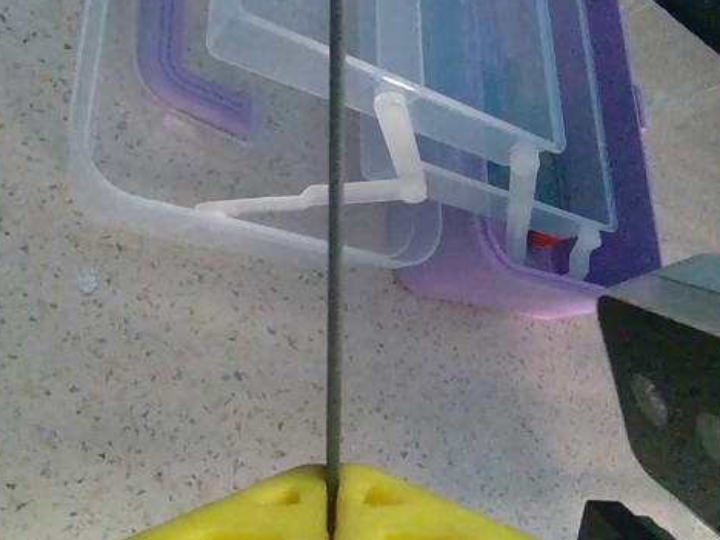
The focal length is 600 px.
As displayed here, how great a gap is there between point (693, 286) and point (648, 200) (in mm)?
281

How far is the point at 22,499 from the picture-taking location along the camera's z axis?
194 mm

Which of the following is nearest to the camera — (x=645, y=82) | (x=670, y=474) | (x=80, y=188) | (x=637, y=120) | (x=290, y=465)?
(x=670, y=474)

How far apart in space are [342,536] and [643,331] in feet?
0.241

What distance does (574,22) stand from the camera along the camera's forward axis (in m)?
0.313

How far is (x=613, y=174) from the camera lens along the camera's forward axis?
0.385 meters

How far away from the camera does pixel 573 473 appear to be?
1.221ft

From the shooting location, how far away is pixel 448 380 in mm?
328

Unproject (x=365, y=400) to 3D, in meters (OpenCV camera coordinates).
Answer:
(0.002, 0.064, 0.291)

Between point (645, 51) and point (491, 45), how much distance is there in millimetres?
455

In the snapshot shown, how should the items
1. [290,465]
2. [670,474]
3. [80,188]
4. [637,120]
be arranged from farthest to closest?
[637,120] > [290,465] > [80,188] > [670,474]

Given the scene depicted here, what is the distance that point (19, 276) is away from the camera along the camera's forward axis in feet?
0.693

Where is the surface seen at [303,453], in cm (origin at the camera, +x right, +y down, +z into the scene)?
(-2.5, 8.2, 26.4)

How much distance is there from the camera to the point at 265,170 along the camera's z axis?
0.949 feet

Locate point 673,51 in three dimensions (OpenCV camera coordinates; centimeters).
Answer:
(32.3, -22.6, 64.0)

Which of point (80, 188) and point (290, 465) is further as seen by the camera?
point (290, 465)

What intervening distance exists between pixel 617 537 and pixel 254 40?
5.67 inches

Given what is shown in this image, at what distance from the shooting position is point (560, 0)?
0.320 metres

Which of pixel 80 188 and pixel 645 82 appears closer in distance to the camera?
pixel 80 188

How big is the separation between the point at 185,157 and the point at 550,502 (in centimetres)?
27.9

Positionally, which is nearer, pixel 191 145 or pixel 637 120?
pixel 191 145

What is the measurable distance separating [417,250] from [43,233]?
0.495 ft

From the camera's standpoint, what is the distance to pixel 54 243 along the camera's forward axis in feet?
0.727
